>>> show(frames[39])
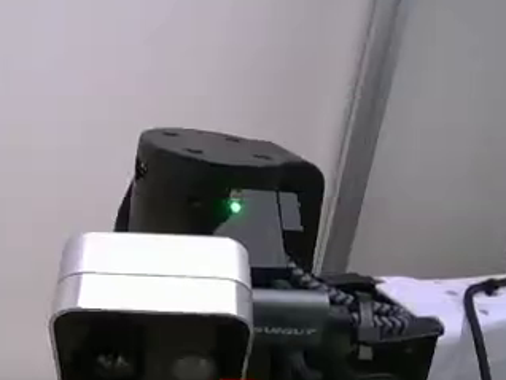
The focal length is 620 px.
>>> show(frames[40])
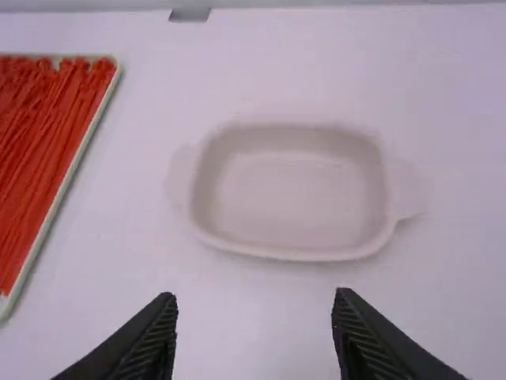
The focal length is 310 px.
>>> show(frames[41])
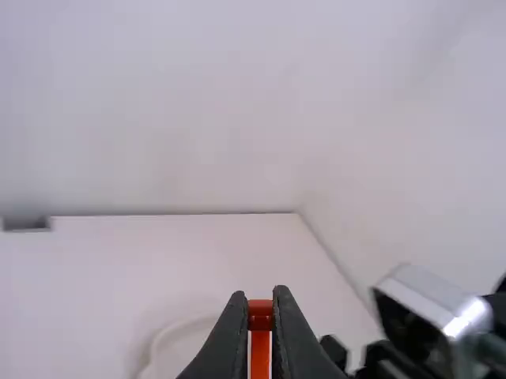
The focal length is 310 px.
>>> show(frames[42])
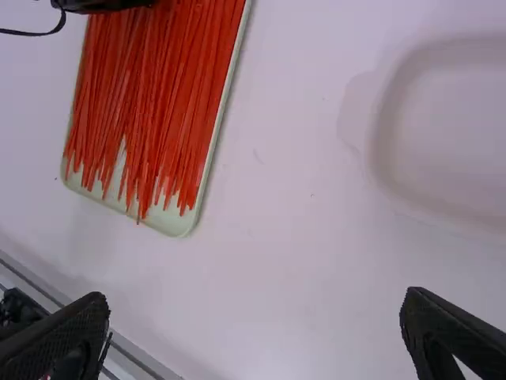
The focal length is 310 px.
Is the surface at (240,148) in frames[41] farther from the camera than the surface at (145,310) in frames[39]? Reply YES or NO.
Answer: YES
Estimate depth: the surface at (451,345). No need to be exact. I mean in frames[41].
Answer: Approx. 12 centimeters
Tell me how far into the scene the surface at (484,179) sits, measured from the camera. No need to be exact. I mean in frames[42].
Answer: Approx. 24 centimeters
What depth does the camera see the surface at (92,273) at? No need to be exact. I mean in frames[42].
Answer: Approx. 46 centimeters
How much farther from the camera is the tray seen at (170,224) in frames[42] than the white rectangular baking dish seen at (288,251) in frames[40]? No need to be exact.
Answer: 12 centimeters
